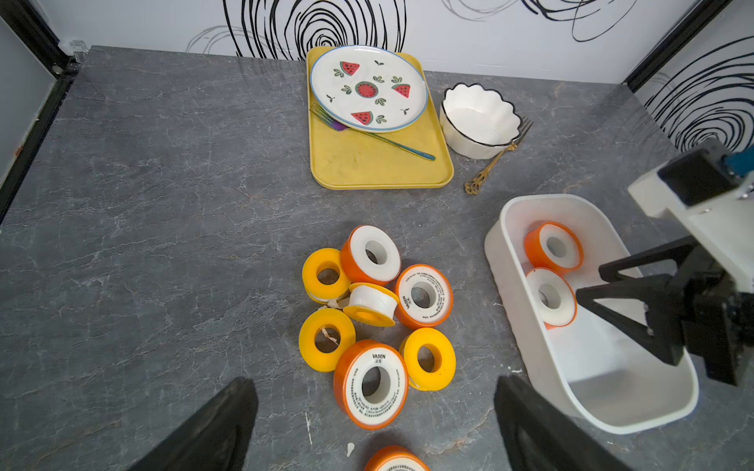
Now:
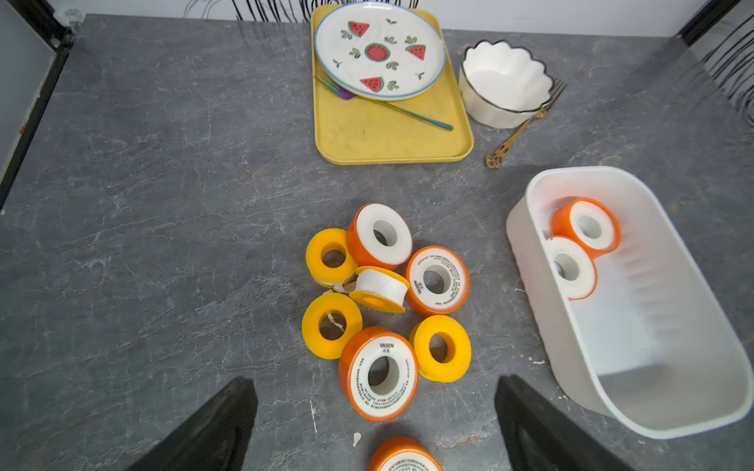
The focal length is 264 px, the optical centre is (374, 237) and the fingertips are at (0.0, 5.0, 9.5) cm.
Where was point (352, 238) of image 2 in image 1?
[345, 257]
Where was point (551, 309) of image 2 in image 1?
[526, 322]
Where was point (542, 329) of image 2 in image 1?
[518, 340]
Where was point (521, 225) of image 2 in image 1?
[497, 245]
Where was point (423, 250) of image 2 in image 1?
[410, 268]
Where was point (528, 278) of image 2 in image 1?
[505, 293]
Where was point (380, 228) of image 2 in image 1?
[371, 247]
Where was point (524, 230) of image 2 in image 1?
[500, 250]
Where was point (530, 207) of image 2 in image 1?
[504, 230]
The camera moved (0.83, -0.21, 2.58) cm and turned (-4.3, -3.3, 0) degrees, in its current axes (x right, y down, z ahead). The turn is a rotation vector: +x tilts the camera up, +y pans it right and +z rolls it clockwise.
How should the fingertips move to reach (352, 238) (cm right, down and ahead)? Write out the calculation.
Same point in image 1: (345, 257)
Lens distortion: small
Without the rotation = (345, 257) rotated by (4.3, 3.3, 0) degrees = (360, 237)
Parallax in x = 360 - 352 = 8 px, too small to triangulate
Depth ~ 27.3 cm
Right of the camera = (x - centre x) * depth / focal length = (352 - 374) * 27.3 / 264 = -2.3 cm
Down from the camera = (y - centre y) * depth / focal length = (238 - 237) * 27.3 / 264 = 0.1 cm
From the fingertips = (right, down, depth) - fingertips = (-2.3, 0.1, 27.3) - (0.0, 5.0, 9.5) = (-2.3, -4.9, 17.8) cm
If I closed now, would that point be between the fingertips? no
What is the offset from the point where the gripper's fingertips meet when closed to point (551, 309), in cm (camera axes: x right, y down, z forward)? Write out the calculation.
Same point in image 1: (526, 322)
Lens distortion: small
Without the rotation = (526, 322) rotated by (4.3, 3.3, 0) degrees = (543, 303)
Parallax in x = 543 - 551 = -8 px, too small to triangulate
Depth ~ 26.3 cm
Right of the camera ~ 17.7 cm
Down from the camera ~ 6.7 cm
From the fingertips = (right, down, depth) - fingertips = (17.7, 6.7, 26.3) - (0.0, 5.0, 9.5) = (17.7, 1.7, 16.8) cm
If I closed now, would that point be between the fingertips? no
